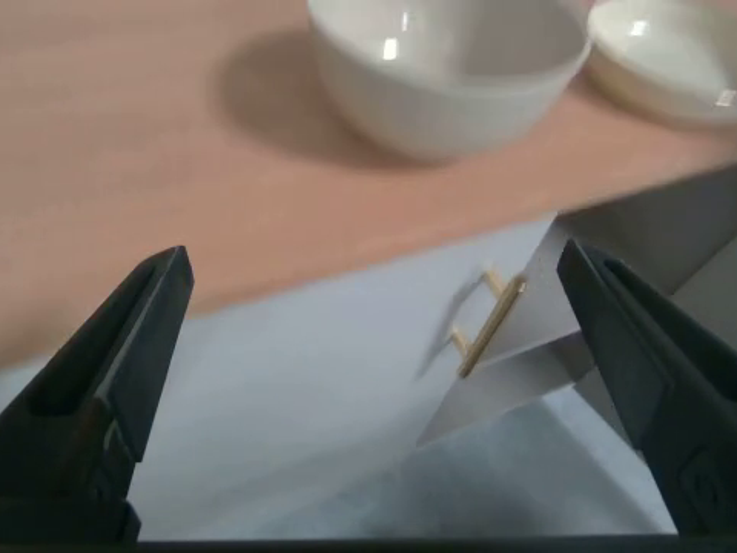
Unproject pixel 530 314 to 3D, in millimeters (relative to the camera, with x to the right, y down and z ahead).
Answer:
(192, 45, 609)

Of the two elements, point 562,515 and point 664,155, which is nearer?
point 664,155

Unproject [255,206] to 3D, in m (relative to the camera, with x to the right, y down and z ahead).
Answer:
(-0.046, -0.028, 0.200)

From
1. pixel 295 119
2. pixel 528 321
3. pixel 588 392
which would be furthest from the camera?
pixel 588 392

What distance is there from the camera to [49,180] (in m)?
0.193

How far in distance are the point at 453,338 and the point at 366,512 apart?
0.518 metres

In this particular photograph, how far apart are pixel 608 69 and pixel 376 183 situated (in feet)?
0.552

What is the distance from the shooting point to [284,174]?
21.4 cm

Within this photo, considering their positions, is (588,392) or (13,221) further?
(588,392)

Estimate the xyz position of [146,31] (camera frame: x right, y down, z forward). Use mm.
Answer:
(-124, -137, 273)

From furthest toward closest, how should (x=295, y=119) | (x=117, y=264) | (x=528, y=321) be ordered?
(x=528, y=321)
(x=295, y=119)
(x=117, y=264)

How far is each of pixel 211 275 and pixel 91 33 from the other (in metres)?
0.185

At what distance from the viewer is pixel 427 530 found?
80.0 centimetres

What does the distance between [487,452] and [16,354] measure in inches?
33.20

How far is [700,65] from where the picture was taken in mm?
330

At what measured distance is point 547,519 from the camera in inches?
32.48

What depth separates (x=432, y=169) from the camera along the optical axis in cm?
22.9

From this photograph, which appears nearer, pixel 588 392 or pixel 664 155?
pixel 664 155

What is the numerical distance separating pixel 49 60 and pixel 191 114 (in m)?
0.086

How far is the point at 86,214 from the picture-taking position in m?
0.185

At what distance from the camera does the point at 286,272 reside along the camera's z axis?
183 millimetres

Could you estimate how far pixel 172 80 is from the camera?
24.6 centimetres

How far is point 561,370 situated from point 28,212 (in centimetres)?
84.0
